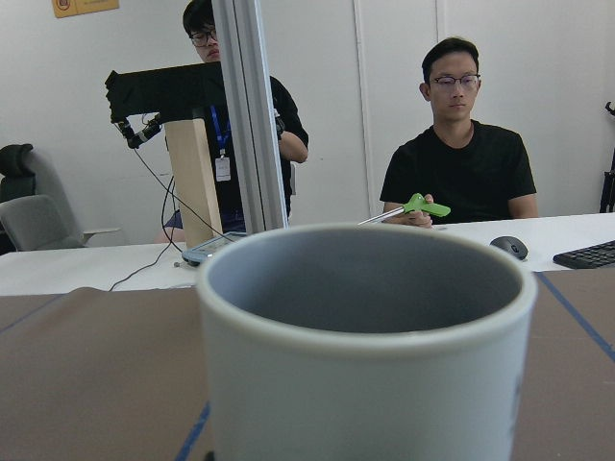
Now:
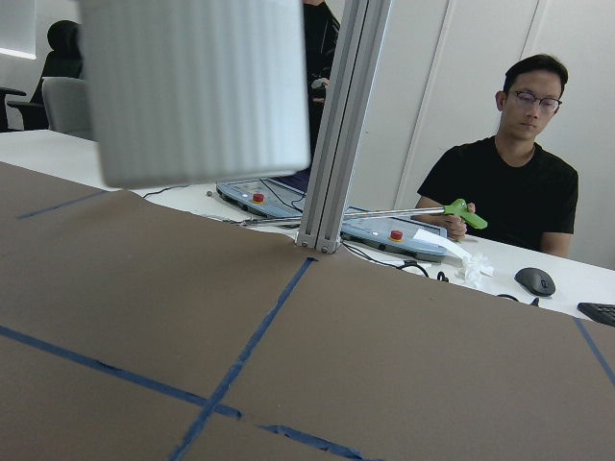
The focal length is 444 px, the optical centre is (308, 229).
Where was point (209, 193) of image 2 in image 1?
[176, 264]
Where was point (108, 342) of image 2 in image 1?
[64, 444]
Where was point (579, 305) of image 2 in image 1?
[555, 258]
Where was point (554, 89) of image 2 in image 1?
[469, 66]
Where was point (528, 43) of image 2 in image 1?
[440, 31]
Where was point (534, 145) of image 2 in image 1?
[472, 122]
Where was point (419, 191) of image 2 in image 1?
[381, 198]
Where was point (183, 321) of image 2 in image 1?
[140, 399]
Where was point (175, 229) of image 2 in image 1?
[132, 310]
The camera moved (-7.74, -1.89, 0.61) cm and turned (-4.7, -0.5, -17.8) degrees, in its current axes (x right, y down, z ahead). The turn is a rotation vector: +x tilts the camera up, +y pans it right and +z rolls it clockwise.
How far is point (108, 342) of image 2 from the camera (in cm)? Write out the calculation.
In image 1: (64, 444)
Lens distortion: small
Without the rotation = (64, 444) rotated by (4.7, 0.5, 17.8) degrees = (29, 320)
Parallax in x = 29 - 108 = -79 px
Pixels from centre = 29 - 308 = -279 px
Depth = (focal length · move right - pixels from centre · move ahead) / parallax = (444 · (-7.74) - (-279) · 0.61) / (-79) = (-3436.56 - (-170.19)) / (-79) = -3266.37 / (-79) = 41.3 cm
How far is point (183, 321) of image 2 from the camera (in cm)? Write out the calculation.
In image 1: (140, 399)
Lens distortion: small
Without the rotation = (140, 399) rotated by (4.7, 0.5, 17.8) degrees = (111, 302)
Parallax in x = 111 - 183 = -72 px
Pixels from centre = 111 - 308 = -197 px
Depth = (focal length · move right - pixels from centre · move ahead) / parallax = (444 · (-7.74) - (-197) · 0.61) / (-72) = (-3436.56 - (-120.17)) / (-72) = -3316.39 / (-72) = 46.1 cm
